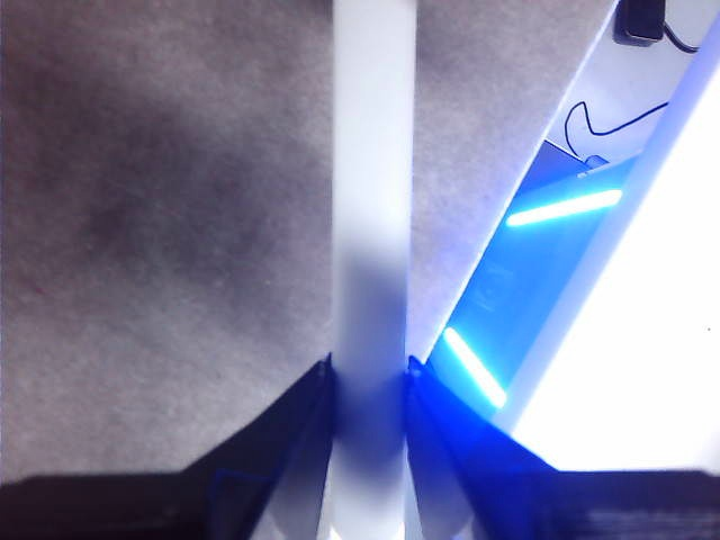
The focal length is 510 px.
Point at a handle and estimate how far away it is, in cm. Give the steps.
Position in the image: (370, 224)
Opposite edges: (333, 269), (408, 270)
Span in pixels = sqrt((408 - 333)^2 + (270 - 269)^2) = 75 px
True span: about 1.7 cm
Distance = focal length * true span / span in pixels = 510 * 1.7 / 75 = 11.6 cm
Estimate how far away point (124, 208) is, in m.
0.196
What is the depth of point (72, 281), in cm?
19.5
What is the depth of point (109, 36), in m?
0.191
